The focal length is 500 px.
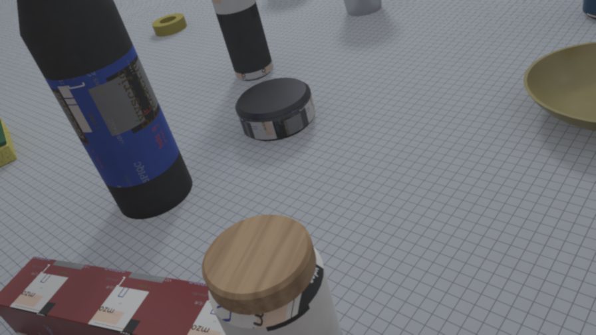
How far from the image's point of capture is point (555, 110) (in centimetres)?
41.9

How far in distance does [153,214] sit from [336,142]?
7.59 inches

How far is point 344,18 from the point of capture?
2.539 feet

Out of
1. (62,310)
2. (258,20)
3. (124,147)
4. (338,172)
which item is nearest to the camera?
(62,310)

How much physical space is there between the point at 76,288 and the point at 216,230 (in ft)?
0.400

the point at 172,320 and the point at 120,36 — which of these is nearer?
the point at 172,320

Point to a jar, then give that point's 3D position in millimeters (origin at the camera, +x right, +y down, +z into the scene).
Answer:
(269, 280), at (-13, 52, 231)

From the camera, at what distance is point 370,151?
484 millimetres

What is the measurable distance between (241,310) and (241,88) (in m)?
0.460

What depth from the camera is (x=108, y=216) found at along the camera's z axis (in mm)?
493

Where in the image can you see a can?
(275, 109)

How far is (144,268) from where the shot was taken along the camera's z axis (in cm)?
42.1

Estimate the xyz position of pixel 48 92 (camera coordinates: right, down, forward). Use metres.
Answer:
(-0.400, -0.121, 0.802)

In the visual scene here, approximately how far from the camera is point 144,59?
82.5 cm

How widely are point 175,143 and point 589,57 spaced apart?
1.360 ft

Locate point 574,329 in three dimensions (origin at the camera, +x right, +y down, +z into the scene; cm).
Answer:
(16.4, 9.6, 29.7)

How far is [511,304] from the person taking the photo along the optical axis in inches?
12.57

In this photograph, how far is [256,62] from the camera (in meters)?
0.651

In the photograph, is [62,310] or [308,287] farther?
[62,310]
